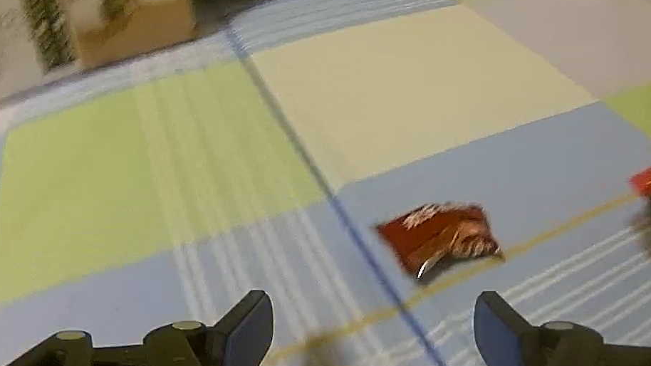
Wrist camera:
Left or right: in which direction does the dark red snack packet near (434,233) need to move to be horizontally centred, with the camera kept still?
Answer: left
Does the width of the dark red snack packet fall short of 5 cm? (Y/N)
Answer: Y
